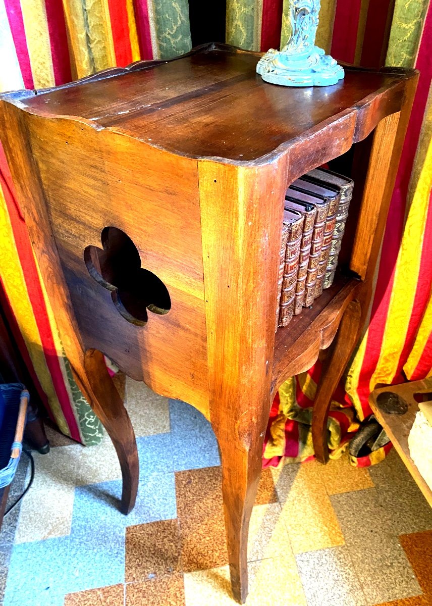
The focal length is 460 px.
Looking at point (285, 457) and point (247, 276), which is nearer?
point (247, 276)

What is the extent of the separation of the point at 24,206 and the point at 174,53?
0.48 metres

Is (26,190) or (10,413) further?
(10,413)

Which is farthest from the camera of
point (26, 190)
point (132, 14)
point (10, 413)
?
point (10, 413)

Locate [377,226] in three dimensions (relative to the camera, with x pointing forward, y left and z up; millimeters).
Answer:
(851, -301, 142)

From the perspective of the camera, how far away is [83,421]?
1.37 meters

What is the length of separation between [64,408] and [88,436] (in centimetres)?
11

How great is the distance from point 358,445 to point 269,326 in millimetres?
880

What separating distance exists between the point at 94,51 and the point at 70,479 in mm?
1101

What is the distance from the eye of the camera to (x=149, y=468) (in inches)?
52.4

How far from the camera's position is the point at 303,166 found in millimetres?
544

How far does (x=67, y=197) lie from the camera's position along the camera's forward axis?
663 mm

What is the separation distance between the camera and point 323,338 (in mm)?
840

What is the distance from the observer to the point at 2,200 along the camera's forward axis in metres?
1.03

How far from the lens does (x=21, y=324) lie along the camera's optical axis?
1241mm

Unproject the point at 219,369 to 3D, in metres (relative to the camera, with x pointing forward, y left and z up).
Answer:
(0.63, 0.00, -0.09)

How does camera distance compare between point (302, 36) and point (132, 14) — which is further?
point (132, 14)

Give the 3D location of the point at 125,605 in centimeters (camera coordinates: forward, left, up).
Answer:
(104, 21, -69)

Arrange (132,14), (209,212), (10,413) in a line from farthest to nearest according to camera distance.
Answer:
(10,413) → (132,14) → (209,212)

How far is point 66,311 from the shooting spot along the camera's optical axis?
2.72 feet

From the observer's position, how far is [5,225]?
1.07 m

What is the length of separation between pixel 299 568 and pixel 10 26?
4.31ft

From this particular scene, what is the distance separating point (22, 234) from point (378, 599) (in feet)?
3.86
